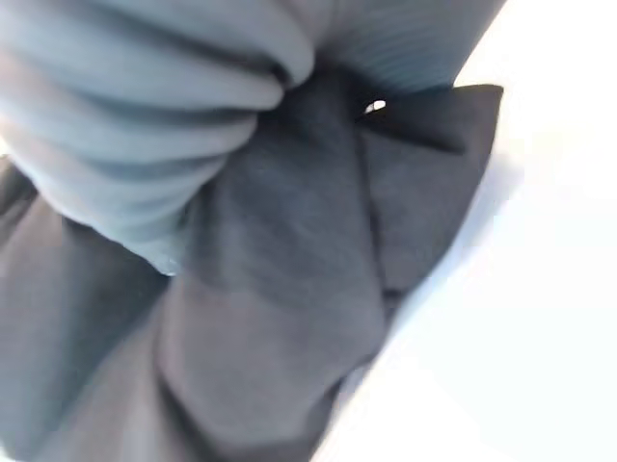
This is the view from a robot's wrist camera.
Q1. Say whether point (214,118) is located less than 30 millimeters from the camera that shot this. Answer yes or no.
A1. No.

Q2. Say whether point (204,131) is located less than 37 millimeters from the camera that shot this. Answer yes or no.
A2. No.

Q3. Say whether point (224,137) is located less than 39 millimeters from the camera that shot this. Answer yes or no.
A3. No.

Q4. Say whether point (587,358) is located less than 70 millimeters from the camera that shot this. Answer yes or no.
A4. No.

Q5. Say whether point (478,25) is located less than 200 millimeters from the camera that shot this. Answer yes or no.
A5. Yes.

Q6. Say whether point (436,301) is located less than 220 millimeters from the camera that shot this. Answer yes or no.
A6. Yes.

